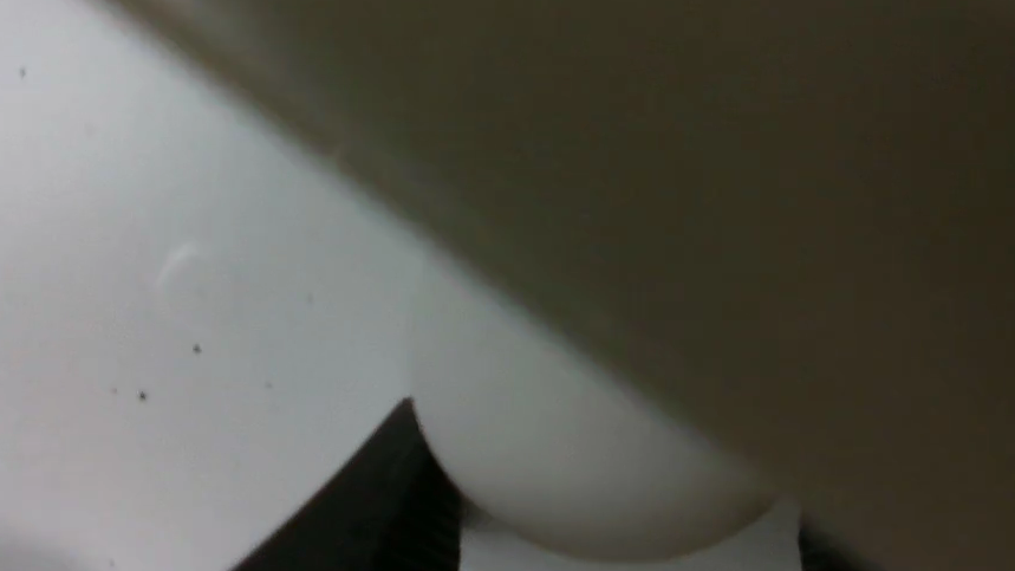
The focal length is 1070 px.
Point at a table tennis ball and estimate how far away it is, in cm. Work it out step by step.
Pixel: (594, 475)
Endpoints: (410, 345), (698, 548)
Span in the image = √((698 − 410)² + (548 − 345)²) = 352 px
True span ≈ 3.6 cm
Distance = focal length × true span / span in the image = 1070 × 3.6 / 352 = 10.9 cm
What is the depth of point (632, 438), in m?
0.106
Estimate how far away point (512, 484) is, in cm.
10.5
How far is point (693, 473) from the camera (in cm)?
10.6
